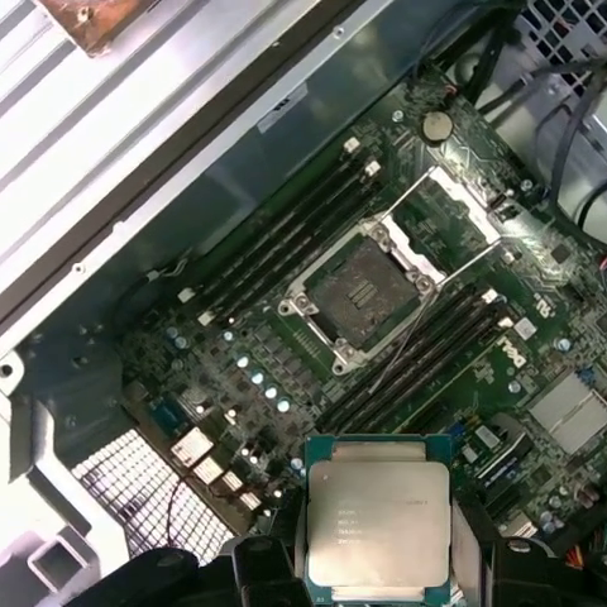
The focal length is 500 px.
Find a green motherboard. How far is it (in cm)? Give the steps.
Position in the image: (400, 294)
Edges: (258, 211), (535, 532)
Size in pixels = sqrt((535 - 258)^2 + (532 - 211)^2) = 424 px
Physical size ≈ 29.2 cm
Depth = focal length * physical size / size in pixels = 500 * 29.2 / 424 = 34.4 cm
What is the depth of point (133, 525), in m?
0.241
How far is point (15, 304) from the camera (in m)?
0.195
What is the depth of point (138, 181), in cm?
19.3
